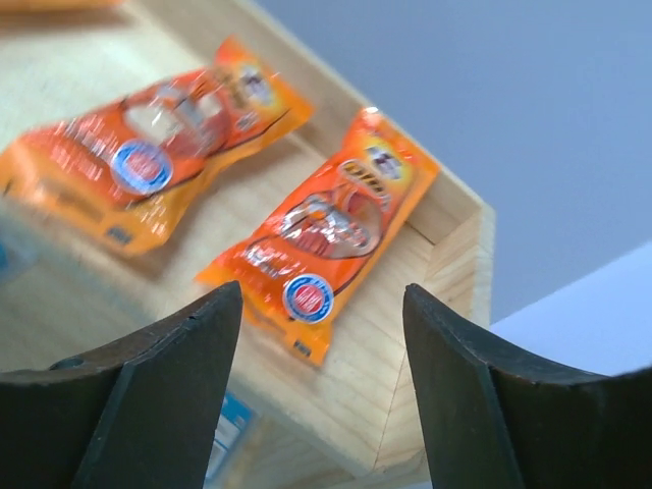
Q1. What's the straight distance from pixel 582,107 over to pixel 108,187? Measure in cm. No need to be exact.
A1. 44 cm.

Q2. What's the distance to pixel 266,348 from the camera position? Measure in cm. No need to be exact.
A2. 19 cm.

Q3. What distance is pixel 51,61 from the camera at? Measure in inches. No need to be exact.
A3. 9 in.

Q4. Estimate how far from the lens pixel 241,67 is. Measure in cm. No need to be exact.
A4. 24 cm.

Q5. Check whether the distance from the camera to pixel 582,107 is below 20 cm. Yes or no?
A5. No.

